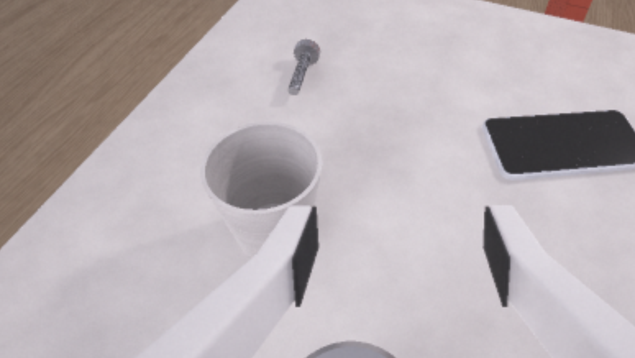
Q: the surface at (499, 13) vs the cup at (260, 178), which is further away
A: The surface at (499, 13).
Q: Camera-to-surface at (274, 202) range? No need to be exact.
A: 43 centimetres.
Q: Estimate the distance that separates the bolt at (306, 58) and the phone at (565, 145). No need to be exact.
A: 29 centimetres.
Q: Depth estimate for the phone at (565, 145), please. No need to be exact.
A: 45 centimetres.
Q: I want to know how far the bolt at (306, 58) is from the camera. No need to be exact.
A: 53 centimetres.
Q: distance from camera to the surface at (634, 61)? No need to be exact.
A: 54 centimetres.
